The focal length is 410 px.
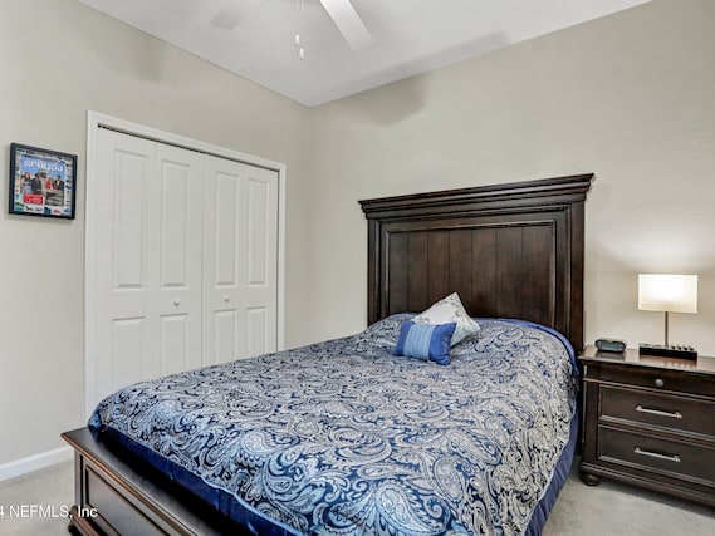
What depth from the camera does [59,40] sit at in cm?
247

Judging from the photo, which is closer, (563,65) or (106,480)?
(106,480)

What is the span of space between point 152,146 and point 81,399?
1.74 meters

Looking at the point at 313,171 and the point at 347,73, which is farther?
the point at 313,171

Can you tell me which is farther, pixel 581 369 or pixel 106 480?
pixel 581 369

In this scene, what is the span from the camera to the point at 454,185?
126 inches

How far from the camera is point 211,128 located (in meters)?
3.27

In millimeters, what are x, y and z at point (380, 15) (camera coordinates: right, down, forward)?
(145, -1619, 2626)

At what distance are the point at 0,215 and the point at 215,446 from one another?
2002 mm

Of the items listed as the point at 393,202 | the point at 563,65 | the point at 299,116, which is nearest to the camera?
the point at 563,65

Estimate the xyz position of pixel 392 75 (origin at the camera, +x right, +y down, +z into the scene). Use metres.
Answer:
(0.30, -1.63, 3.47)

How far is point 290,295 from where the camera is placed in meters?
3.94

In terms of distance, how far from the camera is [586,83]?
2.68 metres

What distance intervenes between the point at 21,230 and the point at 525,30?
339 centimetres

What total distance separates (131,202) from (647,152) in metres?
3.32

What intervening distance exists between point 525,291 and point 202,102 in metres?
2.81

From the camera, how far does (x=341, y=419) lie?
135 cm

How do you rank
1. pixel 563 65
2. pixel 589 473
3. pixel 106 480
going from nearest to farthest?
pixel 106 480 → pixel 589 473 → pixel 563 65

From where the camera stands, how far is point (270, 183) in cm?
377

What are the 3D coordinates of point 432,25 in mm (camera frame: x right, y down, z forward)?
(505, -1624, 2741)

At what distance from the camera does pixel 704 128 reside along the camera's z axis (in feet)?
7.59

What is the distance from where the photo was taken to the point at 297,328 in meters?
4.00

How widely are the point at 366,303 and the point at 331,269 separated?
0.54 m
